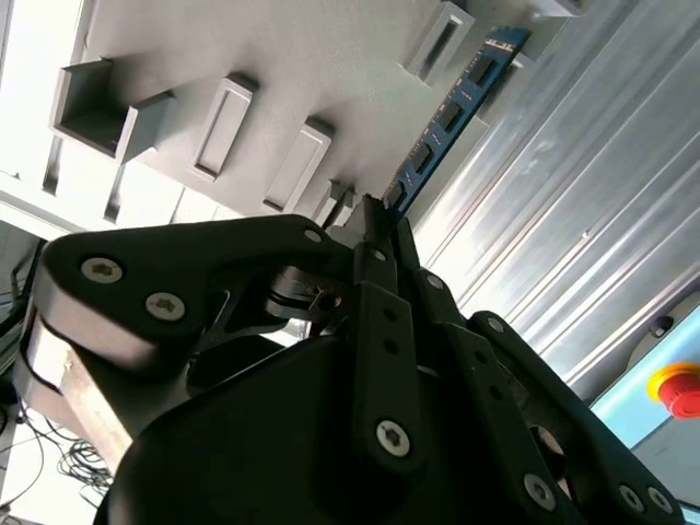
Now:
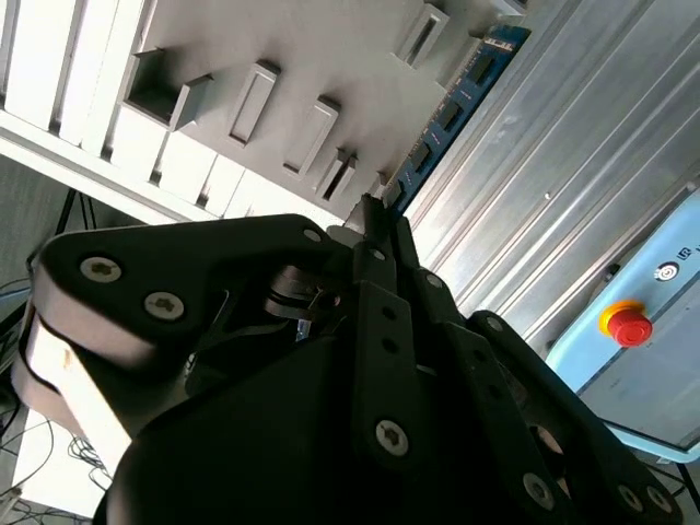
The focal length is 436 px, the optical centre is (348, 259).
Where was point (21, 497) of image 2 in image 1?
[10, 513]
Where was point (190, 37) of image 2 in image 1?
[144, 45]
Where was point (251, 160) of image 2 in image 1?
[224, 195]
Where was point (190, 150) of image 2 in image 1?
[152, 181]
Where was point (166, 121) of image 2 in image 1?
[111, 152]
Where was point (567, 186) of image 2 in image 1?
[611, 223]
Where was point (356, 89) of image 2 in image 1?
[353, 109]
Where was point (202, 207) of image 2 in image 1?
hidden
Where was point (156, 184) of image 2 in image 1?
[113, 220]
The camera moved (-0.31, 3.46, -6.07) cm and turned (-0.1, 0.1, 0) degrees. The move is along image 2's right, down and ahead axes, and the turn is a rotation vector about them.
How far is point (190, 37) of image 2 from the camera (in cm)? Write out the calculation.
Same point in image 1: (144, 45)
Lens distortion: small
Corrected for the turn = (144, 45) rotated by (0.1, -0.1, 0) degrees = (143, 44)
Disparity in x = 143 - 190 = -47 px
Pixels from centre = 143 - 348 = -205 px
Depth = (focal length · move right - pixels from centre · move ahead) / disparity = (436 · (-0.31) - (-205) · (-6.07)) / (-47) = (-135.16 - 1244.35) / (-47) = -1379.51 / (-47) = 29.4 cm
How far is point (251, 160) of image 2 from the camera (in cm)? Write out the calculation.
Same point in image 1: (224, 195)
Lens distortion: small
Corrected for the turn = (224, 195) rotated by (0.1, -0.1, 0) degrees = (223, 194)
Disparity in y = 194 - 160 = 34 px
Pixels from centre = 194 - 259 = -65 px
Depth = (focal length · move down - pixels from centre · move ahead) / disparity = (436 · 3.46 - (-65) · (-6.07)) / 34 = (1508.56 - 394.55) / 34 = 1114.01 / 34 = 32.8 cm
